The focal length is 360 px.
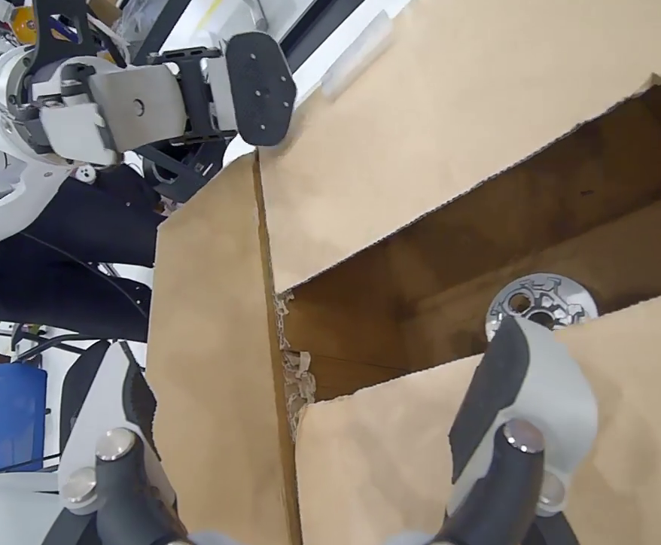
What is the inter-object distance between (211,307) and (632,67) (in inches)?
9.28

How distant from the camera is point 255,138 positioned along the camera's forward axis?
0.234m

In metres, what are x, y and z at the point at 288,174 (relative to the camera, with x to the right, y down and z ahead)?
(-0.025, -0.058, 0.230)

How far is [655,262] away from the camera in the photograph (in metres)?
0.219

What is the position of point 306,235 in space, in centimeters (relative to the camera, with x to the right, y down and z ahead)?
(-1.3, -1.8, 20.4)

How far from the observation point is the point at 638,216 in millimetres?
233

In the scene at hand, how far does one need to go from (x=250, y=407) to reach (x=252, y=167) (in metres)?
0.159

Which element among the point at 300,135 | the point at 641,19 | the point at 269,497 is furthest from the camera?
the point at 300,135

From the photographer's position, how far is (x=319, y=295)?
0.807ft

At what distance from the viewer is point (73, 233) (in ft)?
2.448

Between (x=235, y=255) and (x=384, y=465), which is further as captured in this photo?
(x=235, y=255)

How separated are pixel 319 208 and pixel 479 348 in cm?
16.9

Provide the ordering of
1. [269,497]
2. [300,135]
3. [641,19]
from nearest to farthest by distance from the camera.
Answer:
[641,19], [269,497], [300,135]

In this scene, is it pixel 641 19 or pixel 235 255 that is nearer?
pixel 641 19

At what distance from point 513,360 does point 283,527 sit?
141 millimetres

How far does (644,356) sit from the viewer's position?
0.100m

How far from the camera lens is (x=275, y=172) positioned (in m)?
0.241

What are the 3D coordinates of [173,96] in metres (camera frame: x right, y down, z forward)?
(-0.092, -0.103, 0.221)

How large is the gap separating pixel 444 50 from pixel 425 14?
0.031m

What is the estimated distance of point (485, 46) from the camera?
0.159 m

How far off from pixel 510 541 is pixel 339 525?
0.113m

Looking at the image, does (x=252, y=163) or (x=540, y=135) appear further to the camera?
(x=252, y=163)

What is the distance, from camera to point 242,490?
0.181 metres
